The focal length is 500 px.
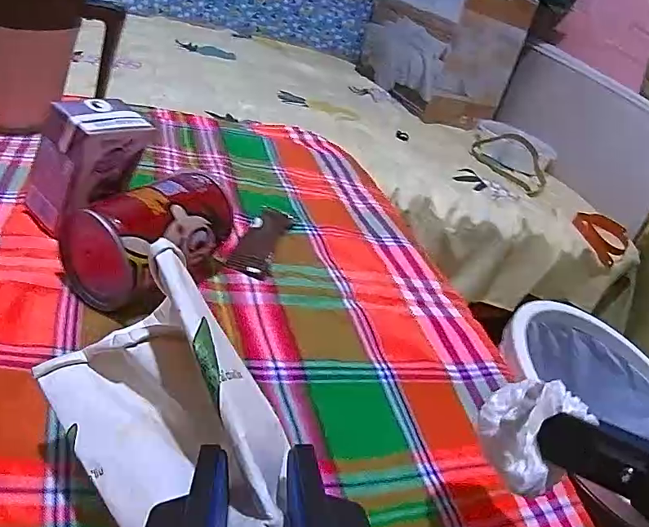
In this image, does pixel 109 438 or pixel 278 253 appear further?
pixel 278 253

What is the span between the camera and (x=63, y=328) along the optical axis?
20.4 centimetres

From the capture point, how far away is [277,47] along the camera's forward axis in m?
1.427

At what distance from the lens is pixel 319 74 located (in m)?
1.340

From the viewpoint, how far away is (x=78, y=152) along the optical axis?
0.228 metres

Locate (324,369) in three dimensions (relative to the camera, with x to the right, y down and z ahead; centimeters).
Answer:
(0.0, 5.3, 24.8)

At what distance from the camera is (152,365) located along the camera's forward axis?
0.441 feet

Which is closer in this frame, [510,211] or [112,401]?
[112,401]

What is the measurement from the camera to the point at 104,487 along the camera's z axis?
110mm

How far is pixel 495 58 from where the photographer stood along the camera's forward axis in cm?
134.3

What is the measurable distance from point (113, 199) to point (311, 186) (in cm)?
23.6

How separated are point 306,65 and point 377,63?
26.1 centimetres

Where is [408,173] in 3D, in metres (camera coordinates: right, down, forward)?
(0.140, -0.150, 0.818)

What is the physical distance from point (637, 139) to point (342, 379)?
125.1 centimetres

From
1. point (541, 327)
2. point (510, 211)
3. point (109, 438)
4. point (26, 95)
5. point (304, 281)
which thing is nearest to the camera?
point (109, 438)

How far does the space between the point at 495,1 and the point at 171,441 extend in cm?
142.5

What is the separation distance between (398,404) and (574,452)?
0.109 meters

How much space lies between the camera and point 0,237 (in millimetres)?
237

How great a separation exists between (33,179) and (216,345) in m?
0.200

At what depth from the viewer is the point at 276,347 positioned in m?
0.248

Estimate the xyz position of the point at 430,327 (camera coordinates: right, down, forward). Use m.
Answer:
(0.068, 0.040, 0.316)

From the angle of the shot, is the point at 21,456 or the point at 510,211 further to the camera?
the point at 510,211

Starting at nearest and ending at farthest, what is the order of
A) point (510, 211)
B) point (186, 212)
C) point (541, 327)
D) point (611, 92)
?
point (186, 212) → point (541, 327) → point (510, 211) → point (611, 92)
